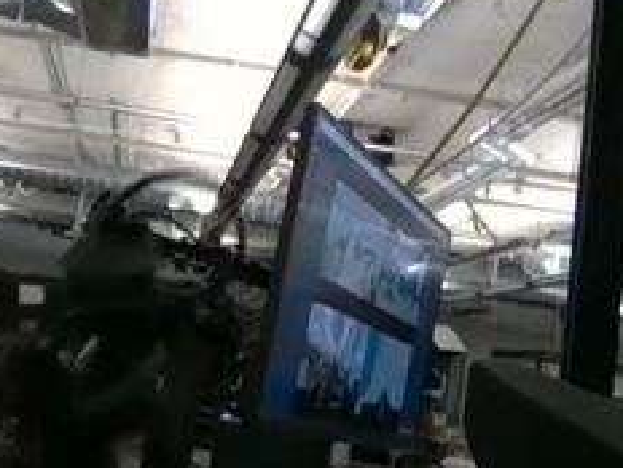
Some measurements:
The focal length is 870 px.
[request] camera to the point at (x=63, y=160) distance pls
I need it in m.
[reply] 4.707 meters
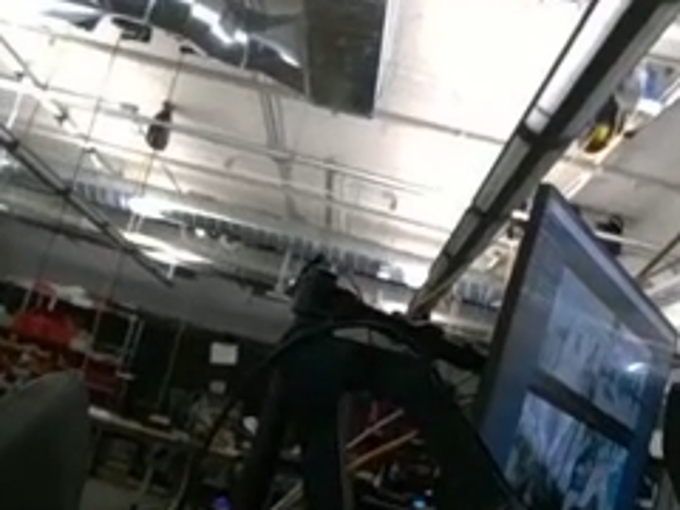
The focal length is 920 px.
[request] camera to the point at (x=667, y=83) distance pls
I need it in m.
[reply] 3.181 meters
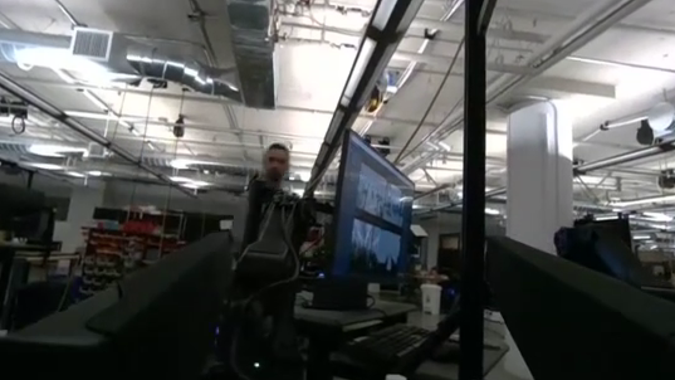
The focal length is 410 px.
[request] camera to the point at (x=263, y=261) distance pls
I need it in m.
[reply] 0.485 meters
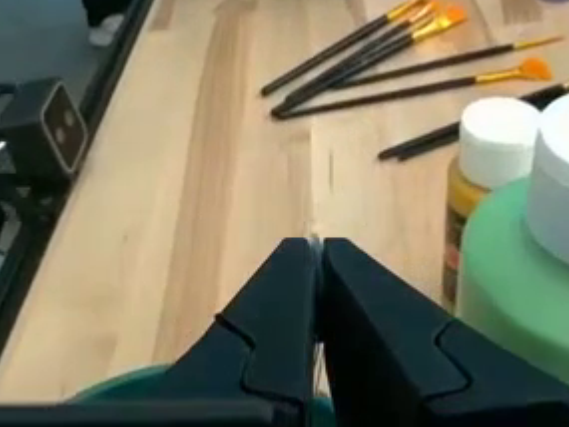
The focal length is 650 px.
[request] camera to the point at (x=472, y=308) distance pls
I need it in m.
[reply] 0.130 meters
